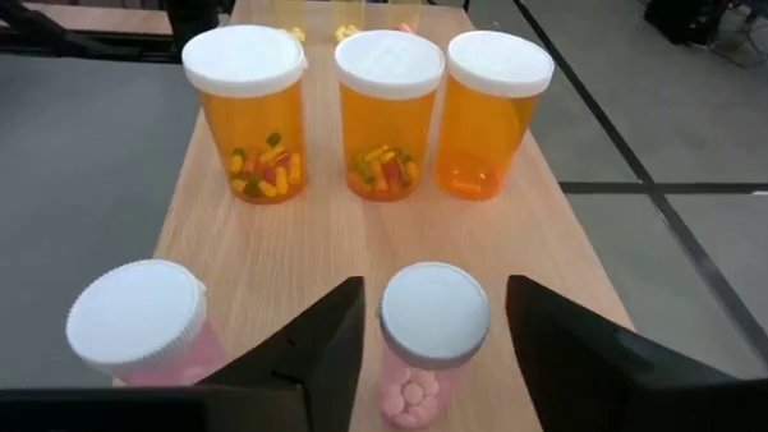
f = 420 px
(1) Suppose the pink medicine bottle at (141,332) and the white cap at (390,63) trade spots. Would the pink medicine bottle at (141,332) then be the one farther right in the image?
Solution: yes
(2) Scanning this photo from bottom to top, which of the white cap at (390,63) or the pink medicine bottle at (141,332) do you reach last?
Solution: the white cap
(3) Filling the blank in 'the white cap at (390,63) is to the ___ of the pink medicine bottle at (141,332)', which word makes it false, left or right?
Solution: left
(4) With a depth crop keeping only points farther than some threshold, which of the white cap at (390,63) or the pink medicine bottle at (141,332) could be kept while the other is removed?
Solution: the white cap
